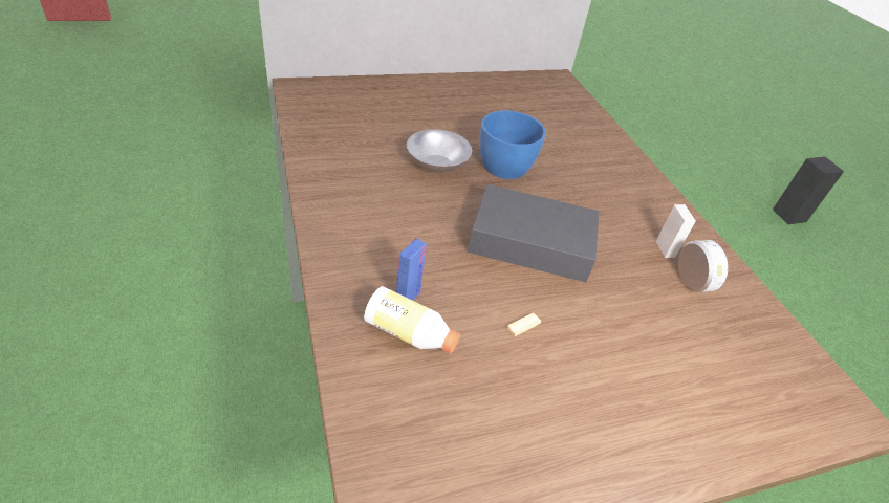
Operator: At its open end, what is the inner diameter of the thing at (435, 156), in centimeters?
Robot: 12.3
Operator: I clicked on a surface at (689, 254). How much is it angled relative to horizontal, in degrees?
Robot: 90
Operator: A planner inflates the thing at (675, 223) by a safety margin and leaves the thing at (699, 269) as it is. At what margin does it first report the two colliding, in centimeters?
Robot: 1.9
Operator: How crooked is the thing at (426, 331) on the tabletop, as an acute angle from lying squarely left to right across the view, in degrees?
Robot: 28
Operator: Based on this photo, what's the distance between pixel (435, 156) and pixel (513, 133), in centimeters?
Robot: 16.9
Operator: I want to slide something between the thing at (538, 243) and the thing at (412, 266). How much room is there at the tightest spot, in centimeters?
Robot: 12.5
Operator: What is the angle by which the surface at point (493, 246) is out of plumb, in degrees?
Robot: 0
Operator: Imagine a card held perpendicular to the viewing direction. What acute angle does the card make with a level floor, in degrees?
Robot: 47
